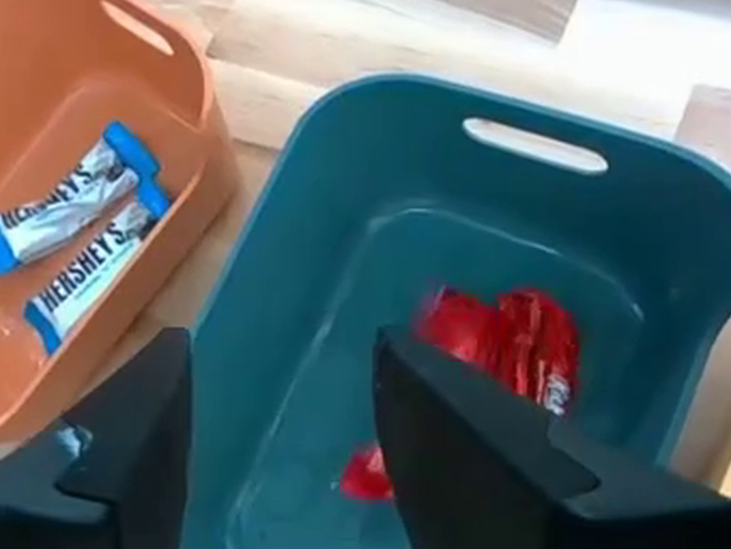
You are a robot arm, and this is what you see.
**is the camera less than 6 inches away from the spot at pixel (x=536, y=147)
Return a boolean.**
False

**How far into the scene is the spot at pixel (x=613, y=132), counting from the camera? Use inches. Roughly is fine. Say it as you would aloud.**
Nine inches.

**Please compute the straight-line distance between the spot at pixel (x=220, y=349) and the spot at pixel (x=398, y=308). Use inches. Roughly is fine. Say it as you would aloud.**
Three inches.

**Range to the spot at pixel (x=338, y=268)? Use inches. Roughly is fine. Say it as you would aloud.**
Twelve inches.

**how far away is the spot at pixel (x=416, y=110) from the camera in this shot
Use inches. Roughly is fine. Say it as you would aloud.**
Ten inches.

